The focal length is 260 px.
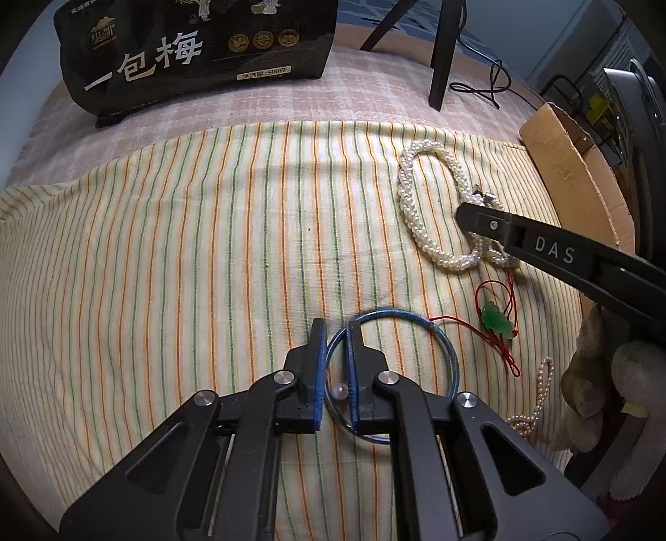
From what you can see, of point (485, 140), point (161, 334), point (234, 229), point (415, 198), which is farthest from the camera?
point (485, 140)

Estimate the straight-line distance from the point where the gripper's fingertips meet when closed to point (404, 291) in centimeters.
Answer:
4.2

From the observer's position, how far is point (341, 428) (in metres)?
0.104

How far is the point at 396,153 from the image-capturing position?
6.44 inches

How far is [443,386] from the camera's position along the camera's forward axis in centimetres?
11.7

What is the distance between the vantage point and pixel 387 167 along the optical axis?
15.6cm

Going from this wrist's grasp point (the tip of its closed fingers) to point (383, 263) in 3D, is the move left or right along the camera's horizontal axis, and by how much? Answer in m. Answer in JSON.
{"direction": "right", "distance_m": 0.027}

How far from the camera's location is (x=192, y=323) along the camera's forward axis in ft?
0.353

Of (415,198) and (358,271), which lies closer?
(358,271)

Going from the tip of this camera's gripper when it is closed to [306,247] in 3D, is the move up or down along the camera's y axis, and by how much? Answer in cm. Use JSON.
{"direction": "up", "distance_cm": 4.2}

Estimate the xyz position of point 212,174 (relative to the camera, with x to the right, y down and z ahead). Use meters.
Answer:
(-0.071, -0.051, 0.134)

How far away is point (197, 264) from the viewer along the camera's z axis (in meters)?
0.117

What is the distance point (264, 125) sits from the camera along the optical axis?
0.151 m

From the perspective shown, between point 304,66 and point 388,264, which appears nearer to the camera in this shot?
point 388,264

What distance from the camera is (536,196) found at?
18.8cm

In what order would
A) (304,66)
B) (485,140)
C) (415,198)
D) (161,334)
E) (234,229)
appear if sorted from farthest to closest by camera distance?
(485,140), (304,66), (415,198), (234,229), (161,334)

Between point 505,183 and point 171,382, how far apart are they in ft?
0.899

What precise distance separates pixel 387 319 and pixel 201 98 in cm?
21.6

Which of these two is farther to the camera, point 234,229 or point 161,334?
point 234,229

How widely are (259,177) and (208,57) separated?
0.123m

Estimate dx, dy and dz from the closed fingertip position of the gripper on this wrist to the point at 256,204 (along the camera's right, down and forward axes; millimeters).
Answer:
(-41, -66, 2)

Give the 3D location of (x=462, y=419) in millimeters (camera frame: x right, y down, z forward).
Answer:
(36, 45, 56)

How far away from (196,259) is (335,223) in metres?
0.076

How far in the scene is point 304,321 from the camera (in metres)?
0.119

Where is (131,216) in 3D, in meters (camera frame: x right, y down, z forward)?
(-0.120, -0.027, 0.116)

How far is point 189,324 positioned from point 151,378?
0.122ft

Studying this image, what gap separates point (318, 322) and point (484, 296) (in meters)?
0.105
